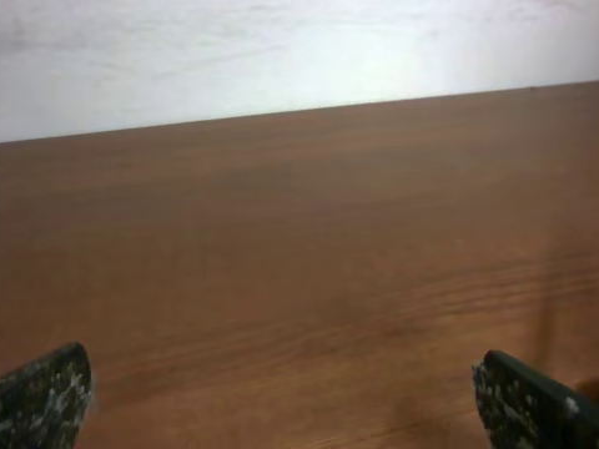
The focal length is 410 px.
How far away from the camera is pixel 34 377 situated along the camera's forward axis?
7.3 cm

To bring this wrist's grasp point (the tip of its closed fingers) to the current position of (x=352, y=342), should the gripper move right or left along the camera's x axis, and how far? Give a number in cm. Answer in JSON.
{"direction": "right", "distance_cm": 4.1}

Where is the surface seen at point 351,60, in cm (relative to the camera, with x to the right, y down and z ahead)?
(7.6, -24.3, 60.0)

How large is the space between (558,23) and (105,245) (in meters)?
0.744

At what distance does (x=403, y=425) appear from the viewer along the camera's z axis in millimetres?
248

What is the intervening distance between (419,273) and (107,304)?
26.0 cm

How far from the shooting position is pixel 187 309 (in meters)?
0.317

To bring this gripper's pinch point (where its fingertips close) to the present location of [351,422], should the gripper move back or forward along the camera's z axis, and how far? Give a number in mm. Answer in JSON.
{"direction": "forward", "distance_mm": 154}

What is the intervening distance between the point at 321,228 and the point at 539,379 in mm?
322

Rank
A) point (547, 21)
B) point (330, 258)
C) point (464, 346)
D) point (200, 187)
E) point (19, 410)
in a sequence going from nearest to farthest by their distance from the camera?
point (19, 410)
point (464, 346)
point (330, 258)
point (200, 187)
point (547, 21)

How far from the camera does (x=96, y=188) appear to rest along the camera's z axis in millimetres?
452

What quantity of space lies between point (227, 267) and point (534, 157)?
41.4cm

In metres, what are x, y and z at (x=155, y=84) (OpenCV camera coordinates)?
(-0.197, -0.191, 0.546)

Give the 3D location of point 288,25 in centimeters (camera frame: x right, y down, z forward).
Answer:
(-1.5, -27.0, 54.8)

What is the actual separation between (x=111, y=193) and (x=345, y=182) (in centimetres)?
26.1

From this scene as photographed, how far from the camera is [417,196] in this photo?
445 millimetres

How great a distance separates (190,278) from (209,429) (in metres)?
0.133

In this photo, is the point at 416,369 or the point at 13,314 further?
the point at 13,314

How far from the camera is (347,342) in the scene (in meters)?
0.296

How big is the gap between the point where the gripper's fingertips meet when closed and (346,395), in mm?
188

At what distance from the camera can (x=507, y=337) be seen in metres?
0.299

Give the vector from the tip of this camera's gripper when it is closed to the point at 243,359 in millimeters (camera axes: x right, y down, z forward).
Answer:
(-36, 61, 187)

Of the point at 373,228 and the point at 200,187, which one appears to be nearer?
the point at 373,228

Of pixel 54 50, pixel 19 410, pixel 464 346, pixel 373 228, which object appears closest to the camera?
pixel 19 410

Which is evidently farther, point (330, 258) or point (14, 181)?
point (14, 181)

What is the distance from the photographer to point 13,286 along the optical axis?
334 millimetres

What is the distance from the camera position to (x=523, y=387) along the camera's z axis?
0.081m
